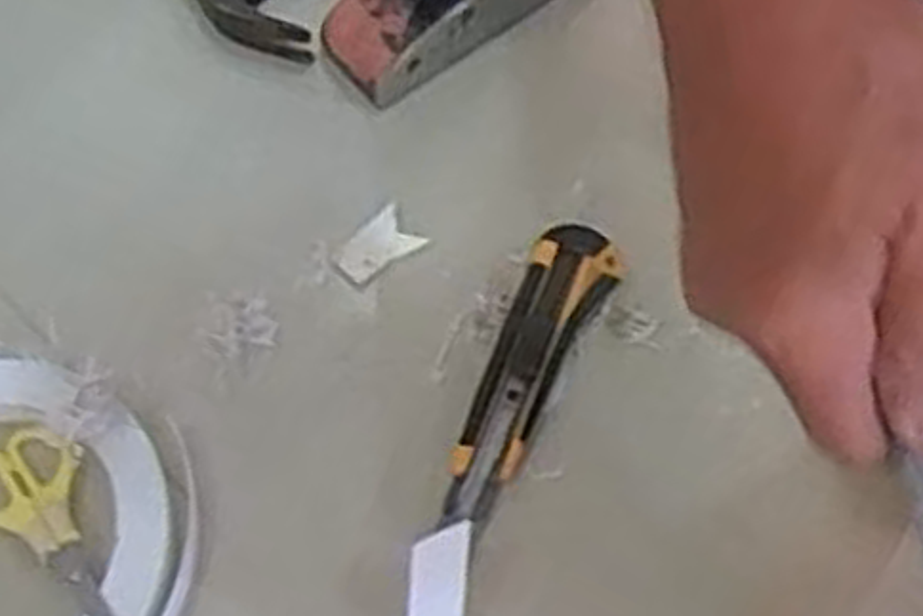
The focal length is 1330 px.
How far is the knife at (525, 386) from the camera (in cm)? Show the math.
Opposite edges: (593, 227), (443, 527)
Actual size across the view ~ 15.2 cm
Apparent size = sqrt((593 - 443)**2 + (527 - 227)**2) = 335 px
Depth = focal length * actual size / apparent size = 1330 * 15.2 / 335 = 60.3 cm
